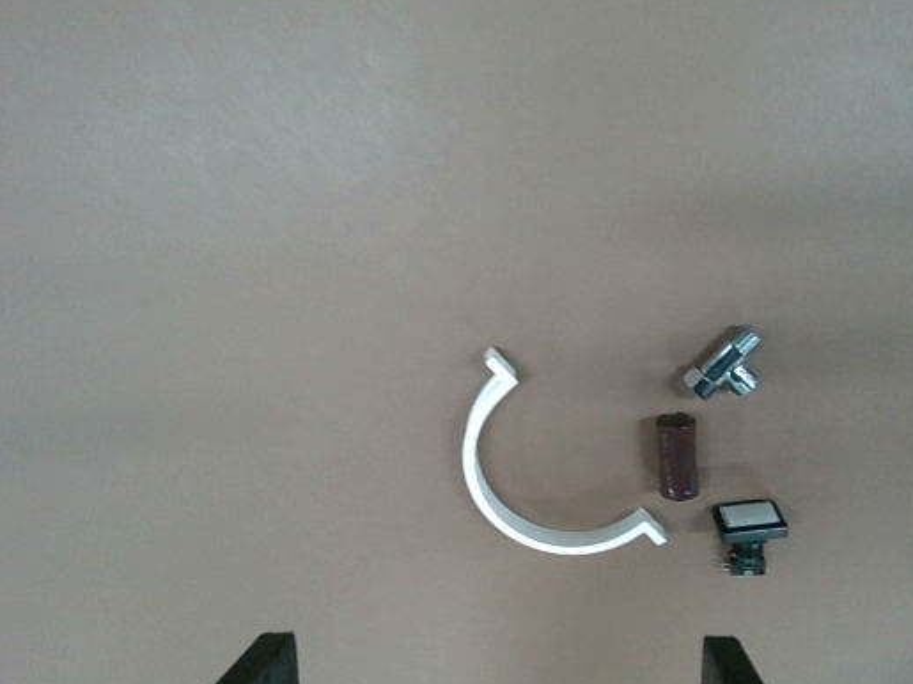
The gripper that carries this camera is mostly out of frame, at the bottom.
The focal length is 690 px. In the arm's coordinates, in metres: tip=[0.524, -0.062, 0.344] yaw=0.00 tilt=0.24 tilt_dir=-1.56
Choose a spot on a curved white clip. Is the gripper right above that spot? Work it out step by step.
Curved white clip: pixel (543, 539)
Where the gripper would land: (526, 344)
Gap right in the image ≈ 0.010 m
Gap up in the image ≈ -0.154 m
Image right, in the arm's axes = (cos(yaw), sin(yaw)) = (cos(0.00), sin(0.00)) = (1.000, 0.000)
Image up, in the arm's axes = (-sin(yaw), cos(yaw)) = (0.000, 1.000)
Move = gap right · image right + gap up · image up = 0.010 · (1.000, 0.000) + (-0.154) · (0.000, 1.000) = (0.010, -0.154) m
Goal = tip + move = (0.524, -0.062) + (0.010, -0.154) = (0.534, -0.216) m
Length of the move = √(0.010² + (-0.154)²) = 0.154 m
Lined up (within 0.02 m)? 0.154 ≥ 0.02, so no
